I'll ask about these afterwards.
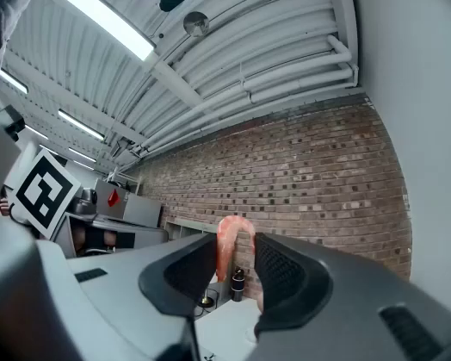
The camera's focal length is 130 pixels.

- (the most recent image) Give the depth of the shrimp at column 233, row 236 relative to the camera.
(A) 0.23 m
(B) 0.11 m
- (B) 0.11 m
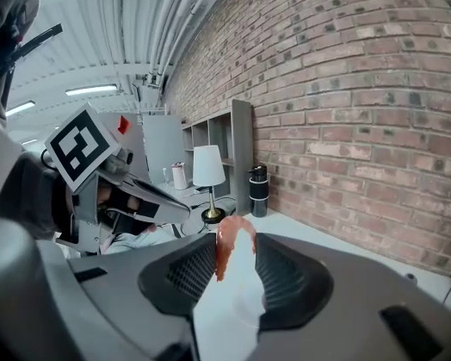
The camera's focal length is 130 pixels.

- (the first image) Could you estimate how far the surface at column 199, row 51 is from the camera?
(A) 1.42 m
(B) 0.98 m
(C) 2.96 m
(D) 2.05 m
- (B) 0.98 m
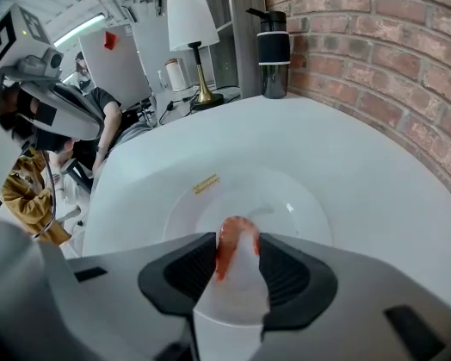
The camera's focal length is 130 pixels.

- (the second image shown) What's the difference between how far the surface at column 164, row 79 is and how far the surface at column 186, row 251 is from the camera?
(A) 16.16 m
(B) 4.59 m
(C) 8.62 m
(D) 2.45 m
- (D) 2.45 m
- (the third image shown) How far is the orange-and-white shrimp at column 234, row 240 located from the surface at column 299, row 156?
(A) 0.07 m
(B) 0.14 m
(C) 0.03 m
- (B) 0.14 m
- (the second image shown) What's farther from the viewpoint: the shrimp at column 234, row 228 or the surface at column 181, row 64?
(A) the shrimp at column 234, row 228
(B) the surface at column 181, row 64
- (B) the surface at column 181, row 64
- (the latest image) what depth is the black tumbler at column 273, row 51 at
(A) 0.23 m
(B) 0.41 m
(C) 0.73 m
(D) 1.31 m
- (A) 0.23 m
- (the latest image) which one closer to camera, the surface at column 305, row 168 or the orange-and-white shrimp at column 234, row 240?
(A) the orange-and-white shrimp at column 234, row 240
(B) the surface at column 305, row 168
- (A) the orange-and-white shrimp at column 234, row 240
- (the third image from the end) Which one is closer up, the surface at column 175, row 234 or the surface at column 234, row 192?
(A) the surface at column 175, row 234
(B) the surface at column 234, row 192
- (B) the surface at column 234, row 192
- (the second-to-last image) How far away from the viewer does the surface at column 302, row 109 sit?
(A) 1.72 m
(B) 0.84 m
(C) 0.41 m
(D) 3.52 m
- (C) 0.41 m
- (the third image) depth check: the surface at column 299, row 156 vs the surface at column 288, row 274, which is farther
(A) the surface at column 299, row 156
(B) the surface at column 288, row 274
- (A) the surface at column 299, row 156
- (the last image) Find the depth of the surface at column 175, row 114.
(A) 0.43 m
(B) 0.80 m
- (A) 0.43 m
